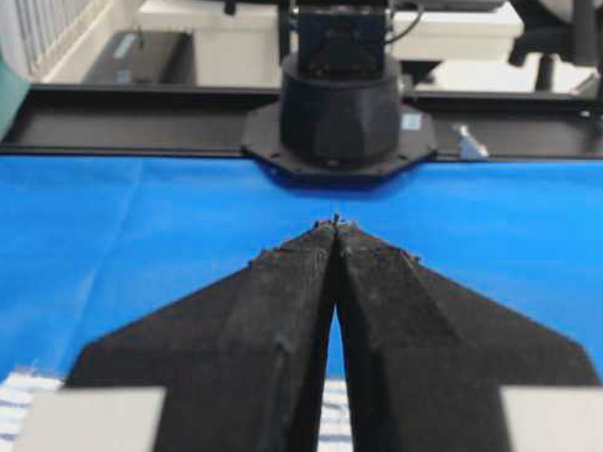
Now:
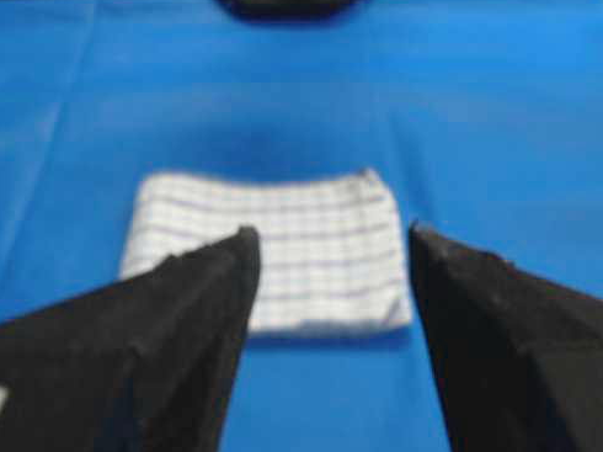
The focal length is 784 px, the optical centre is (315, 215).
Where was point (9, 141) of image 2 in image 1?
[41, 304]
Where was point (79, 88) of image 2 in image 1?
[118, 251]
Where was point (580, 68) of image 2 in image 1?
out of view
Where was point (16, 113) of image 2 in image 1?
[52, 275]
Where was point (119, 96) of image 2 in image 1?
[157, 262]
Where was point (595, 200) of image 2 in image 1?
out of view
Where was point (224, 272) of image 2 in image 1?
on the gripper
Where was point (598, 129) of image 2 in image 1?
out of view
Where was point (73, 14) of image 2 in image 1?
[119, 174]
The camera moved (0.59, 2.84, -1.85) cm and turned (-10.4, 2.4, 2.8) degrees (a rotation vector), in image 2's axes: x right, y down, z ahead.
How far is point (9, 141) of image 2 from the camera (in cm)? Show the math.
Match in image 1: (41, 304)
Lens distortion: small
With the camera's turn undone = (41, 304) rotated by (10.4, -2.4, -2.8) degrees = (6, 176)
Disparity in y = 176 - 141 = 35 px
Pixels from centre = 176 - 215 = -39 px
Depth = (focal length · move down - pixels from centre · move ahead) / disparity = (784 · 2.84 - (-39) · (-1.85)) / 35 = (2226.56 - 72.15) / 35 = 2154.41 / 35 = 61.6 cm
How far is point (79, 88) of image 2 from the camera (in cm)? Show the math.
Match in image 1: (118, 251)
Lens distortion: small
With the camera's turn undone = (118, 251) rotated by (10.4, -2.4, -2.8) degrees = (80, 118)
Disparity in y = 118 - 88 = 30 px
Pixels from centre = 118 - 215 = -97 px
Depth = (focal length · move down - pixels from centre · move ahead) / disparity = (784 · 2.84 - (-97) · (-1.85)) / 30 = (2226.56 - 179.45) / 30 = 2047.11 / 30 = 68.2 cm
